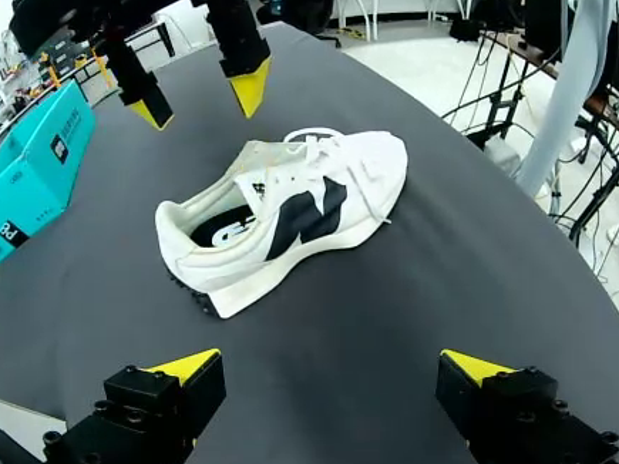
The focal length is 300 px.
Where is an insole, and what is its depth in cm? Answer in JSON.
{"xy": [222, 228], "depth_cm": 27.2}
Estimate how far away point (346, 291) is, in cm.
29.3
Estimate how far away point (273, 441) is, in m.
0.215
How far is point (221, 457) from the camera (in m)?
0.205
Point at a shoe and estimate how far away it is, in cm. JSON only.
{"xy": [292, 199], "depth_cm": 25.0}
